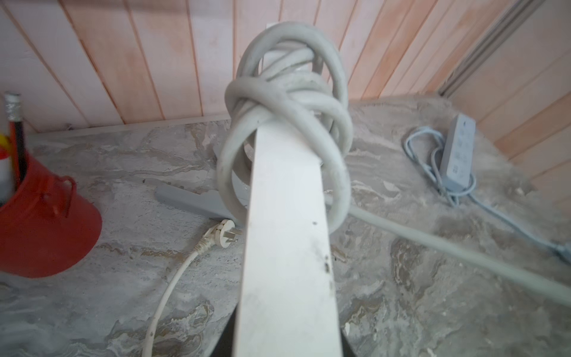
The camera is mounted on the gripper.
### What's the depth of the spot at (373, 330) in this frame in inches? Tell me briefly.
Roughly 10.2 in.

### What's the depth of the spot at (513, 212) in this frame in inches? Tell me briefly.
Roughly 16.8 in.

### What's the depth of the spot at (103, 169) in this frame in inches? Tell me briefly.
Roughly 11.2 in.

